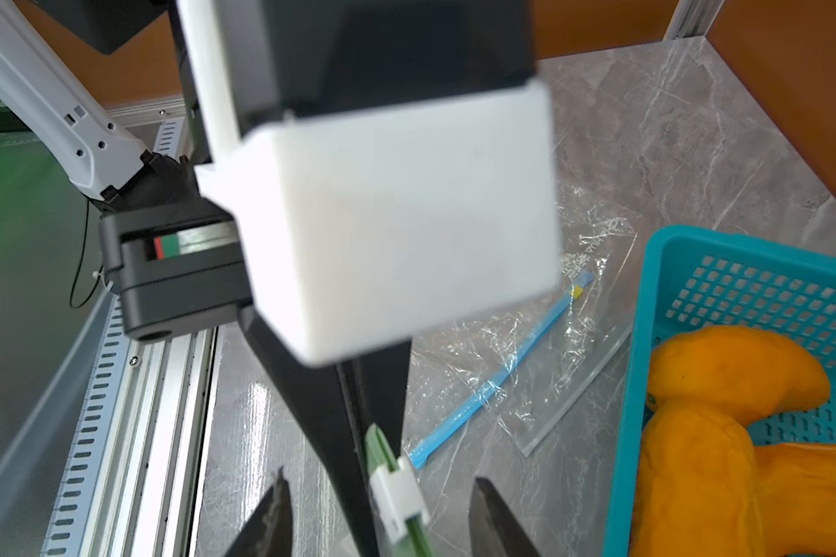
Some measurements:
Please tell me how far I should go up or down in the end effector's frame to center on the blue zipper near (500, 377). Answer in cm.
down: 19.7

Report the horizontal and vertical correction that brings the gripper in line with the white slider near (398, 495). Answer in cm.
right: 0.3, up: 0.0

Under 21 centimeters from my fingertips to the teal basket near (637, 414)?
no

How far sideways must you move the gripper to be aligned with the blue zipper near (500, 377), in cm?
right: 11.5

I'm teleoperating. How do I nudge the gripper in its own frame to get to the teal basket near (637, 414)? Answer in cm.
right: 17.4, down: 13.2, forward: 15.7

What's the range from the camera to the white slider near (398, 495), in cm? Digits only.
9.6

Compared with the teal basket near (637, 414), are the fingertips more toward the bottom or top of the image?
bottom

